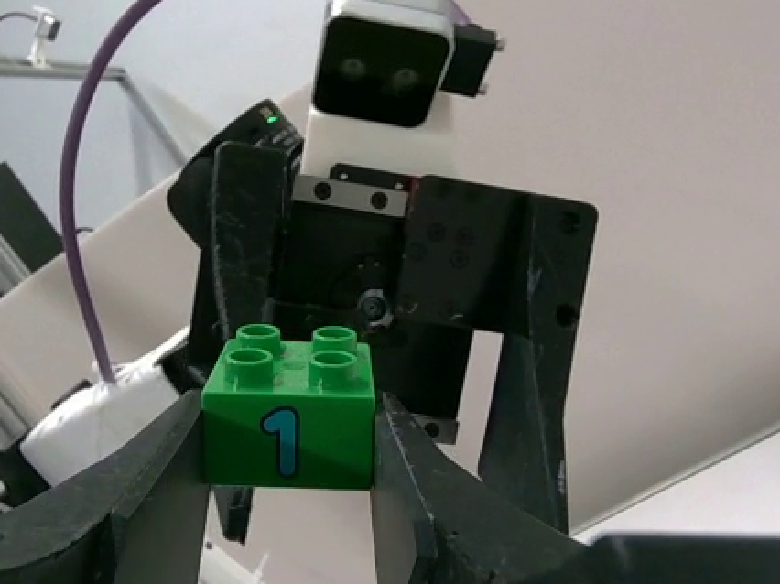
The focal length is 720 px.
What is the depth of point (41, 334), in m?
0.788
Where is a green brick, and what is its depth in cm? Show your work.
Pixel: (288, 405)
Endpoints: (202, 404), (374, 409)
Span in pixels = sqrt((374 - 202)**2 + (409 - 404)**2) = 172 px
True span ~ 3.1 cm
Distance from the camera = focal length * true span / span in pixels = 720 * 3.1 / 172 = 13.0 cm
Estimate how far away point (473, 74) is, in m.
0.246
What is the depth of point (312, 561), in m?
0.872
